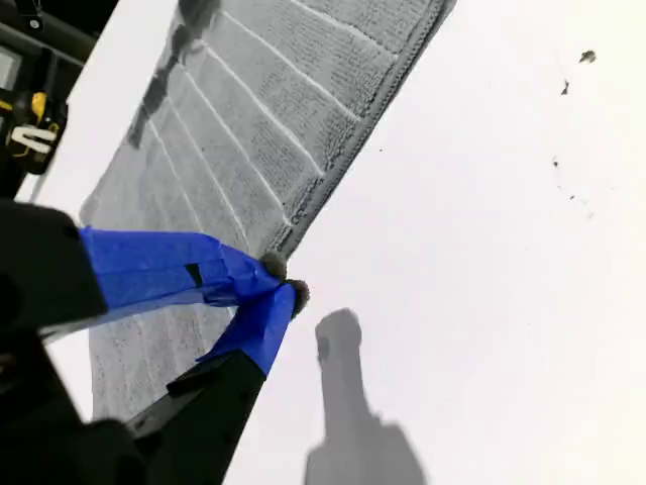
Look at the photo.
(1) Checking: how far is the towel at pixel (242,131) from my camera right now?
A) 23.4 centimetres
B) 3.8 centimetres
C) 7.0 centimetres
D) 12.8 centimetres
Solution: A)
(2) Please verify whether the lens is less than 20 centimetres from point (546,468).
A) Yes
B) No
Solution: A)
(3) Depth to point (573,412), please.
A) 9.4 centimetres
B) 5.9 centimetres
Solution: A)
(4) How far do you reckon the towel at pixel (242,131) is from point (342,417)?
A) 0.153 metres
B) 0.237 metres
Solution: A)
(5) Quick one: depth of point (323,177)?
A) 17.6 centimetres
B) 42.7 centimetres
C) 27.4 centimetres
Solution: A)
